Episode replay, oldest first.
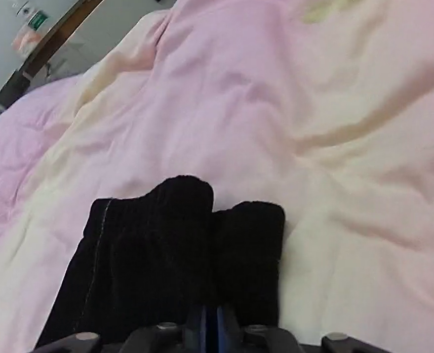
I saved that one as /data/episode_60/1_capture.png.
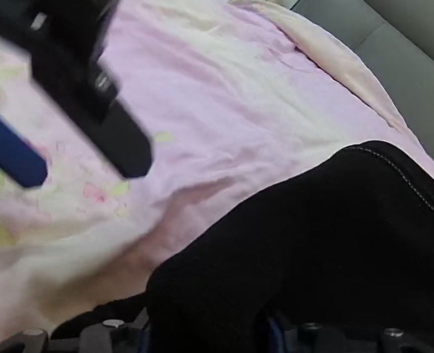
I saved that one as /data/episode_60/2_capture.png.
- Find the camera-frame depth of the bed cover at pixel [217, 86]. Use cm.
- 43.7 cm.
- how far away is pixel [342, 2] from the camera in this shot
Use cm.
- 116.5 cm.
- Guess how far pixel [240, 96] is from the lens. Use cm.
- 44.5 cm.
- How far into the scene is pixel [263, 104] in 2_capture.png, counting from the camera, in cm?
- 45.9 cm.
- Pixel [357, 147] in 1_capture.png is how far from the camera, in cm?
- 19.2 cm.
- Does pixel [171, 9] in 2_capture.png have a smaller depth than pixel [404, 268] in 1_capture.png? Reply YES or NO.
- NO.
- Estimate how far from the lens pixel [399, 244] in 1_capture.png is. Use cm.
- 14.2 cm.
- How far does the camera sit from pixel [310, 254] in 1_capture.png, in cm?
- 16.6 cm.
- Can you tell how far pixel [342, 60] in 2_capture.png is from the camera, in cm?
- 83.1 cm.
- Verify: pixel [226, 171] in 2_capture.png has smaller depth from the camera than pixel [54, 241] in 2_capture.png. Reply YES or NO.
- NO.
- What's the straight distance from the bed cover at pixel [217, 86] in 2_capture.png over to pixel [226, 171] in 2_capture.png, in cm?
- 15.9 cm.
